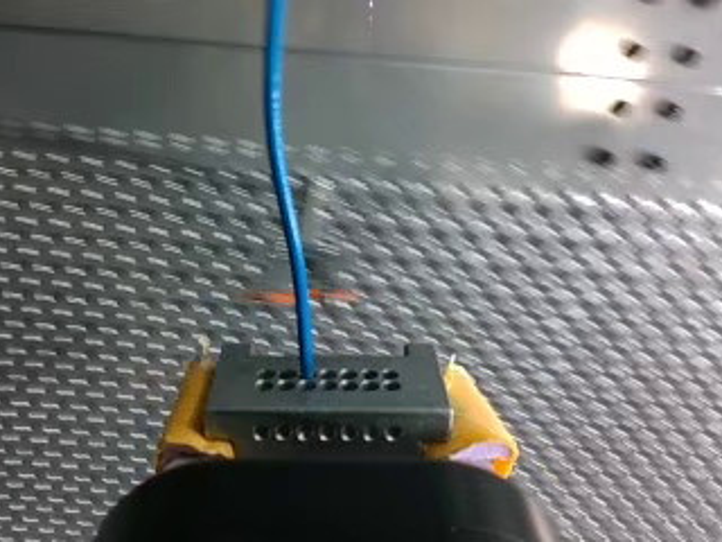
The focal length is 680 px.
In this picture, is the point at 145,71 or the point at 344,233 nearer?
the point at 145,71

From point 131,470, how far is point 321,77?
300 mm

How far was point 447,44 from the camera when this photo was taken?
1.258 ft

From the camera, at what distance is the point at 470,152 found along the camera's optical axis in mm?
405

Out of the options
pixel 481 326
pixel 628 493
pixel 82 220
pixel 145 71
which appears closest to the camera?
pixel 145 71

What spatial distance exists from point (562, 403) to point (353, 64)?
26.3 centimetres

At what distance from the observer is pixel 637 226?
16.79 inches

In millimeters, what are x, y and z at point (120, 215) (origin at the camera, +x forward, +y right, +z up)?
(407, -146, 34)

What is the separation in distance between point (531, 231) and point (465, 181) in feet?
0.172

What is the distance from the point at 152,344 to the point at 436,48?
9.97 inches

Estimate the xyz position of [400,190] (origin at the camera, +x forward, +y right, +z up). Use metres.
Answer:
(0.411, 0.024, 0.048)

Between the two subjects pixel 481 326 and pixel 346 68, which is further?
pixel 481 326

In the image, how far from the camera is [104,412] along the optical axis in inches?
17.89

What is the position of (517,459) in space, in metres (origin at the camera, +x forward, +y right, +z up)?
(0.485, 0.110, -0.133)

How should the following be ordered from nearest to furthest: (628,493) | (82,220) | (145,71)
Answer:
1. (145,71)
2. (82,220)
3. (628,493)

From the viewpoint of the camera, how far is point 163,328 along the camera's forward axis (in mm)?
435

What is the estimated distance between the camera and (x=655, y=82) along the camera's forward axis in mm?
396

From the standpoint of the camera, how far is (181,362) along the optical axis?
445 millimetres

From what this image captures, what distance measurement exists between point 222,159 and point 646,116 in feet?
0.804

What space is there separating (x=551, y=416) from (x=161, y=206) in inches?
11.60

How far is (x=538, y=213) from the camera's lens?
1.379 feet

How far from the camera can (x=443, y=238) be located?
1.387 ft

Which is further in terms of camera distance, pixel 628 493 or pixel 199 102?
pixel 628 493
